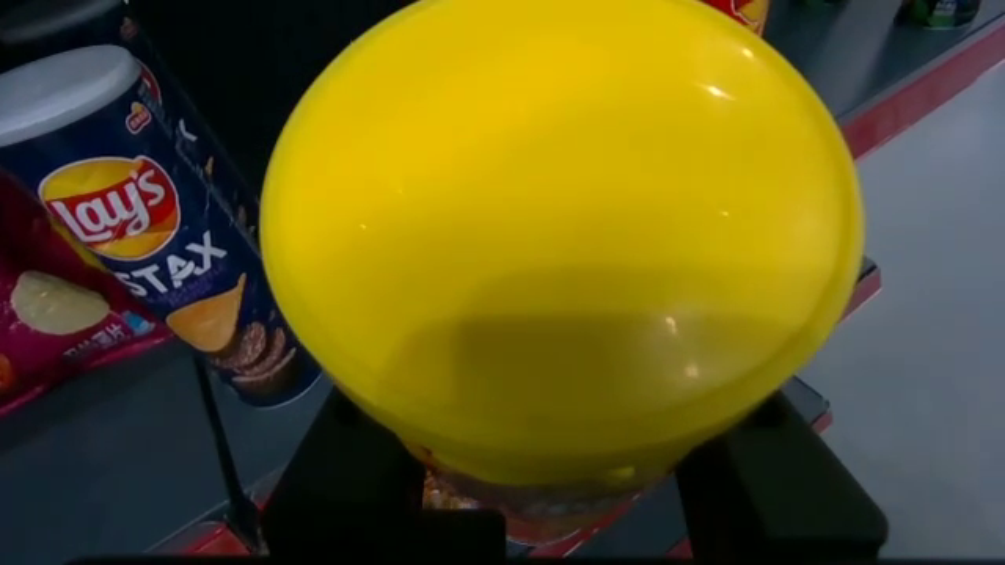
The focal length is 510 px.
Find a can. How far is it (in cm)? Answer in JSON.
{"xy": [88, 151], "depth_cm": 19.3}
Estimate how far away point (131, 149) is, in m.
0.20
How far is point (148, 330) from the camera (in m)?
0.38
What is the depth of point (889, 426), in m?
1.18
